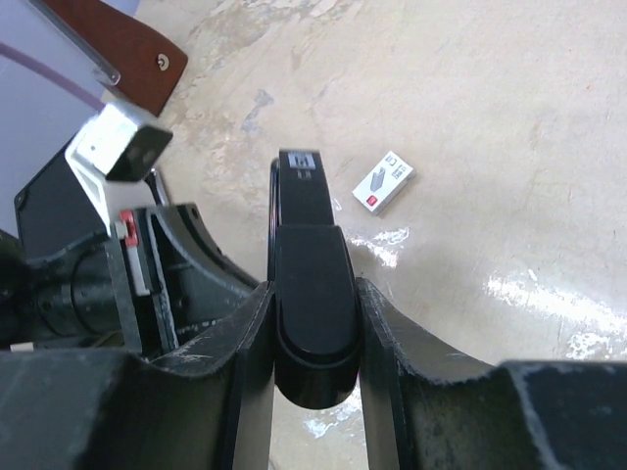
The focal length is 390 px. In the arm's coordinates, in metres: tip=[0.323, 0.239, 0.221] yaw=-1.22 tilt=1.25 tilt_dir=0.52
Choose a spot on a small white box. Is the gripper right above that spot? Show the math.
Small white box: pixel (393, 171)
Going straight down, the gripper lands at: (317, 287)
Offset right in the image: about -0.016 m (as if seen from straight overhead; perspective puts the point's pixel right of the landing spot)
Offset up in the image: about 0.142 m
Image right, in the arm's axes = (cos(yaw), sin(yaw)) = (cos(-1.22), sin(-1.22)) = (0.344, -0.939)
Image up, in the arm's axes = (-sin(yaw), cos(yaw)) = (0.939, 0.344)
Move = offset right * image right + offset up * image up = -0.016 * (0.344, -0.939) + 0.142 * (0.939, 0.344) = (0.128, 0.064) m
Goal = tip + move = (0.323, 0.239) + (0.128, 0.064) = (0.451, 0.303) m
Distance to move = sqrt(0.128^2 + 0.064^2) = 0.143 m
Lined up (within 0.02 m)? 0.143 >= 0.02, so no
